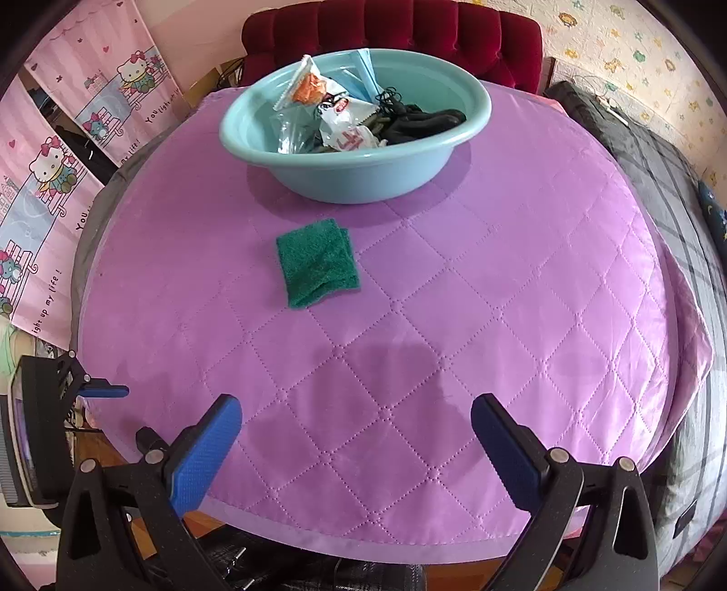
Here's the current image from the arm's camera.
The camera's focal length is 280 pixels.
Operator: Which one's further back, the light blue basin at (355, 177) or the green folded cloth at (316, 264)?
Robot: the green folded cloth
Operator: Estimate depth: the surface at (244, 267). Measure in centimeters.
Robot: ~25.7 cm
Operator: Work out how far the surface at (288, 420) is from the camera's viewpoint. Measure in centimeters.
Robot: ~20.7 cm
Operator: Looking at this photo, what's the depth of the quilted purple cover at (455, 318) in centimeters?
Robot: ~21.5 cm
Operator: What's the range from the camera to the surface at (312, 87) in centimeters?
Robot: ~20.9 cm
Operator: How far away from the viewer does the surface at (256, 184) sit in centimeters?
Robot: ~29.2 cm
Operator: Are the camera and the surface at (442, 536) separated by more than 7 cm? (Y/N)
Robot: Y
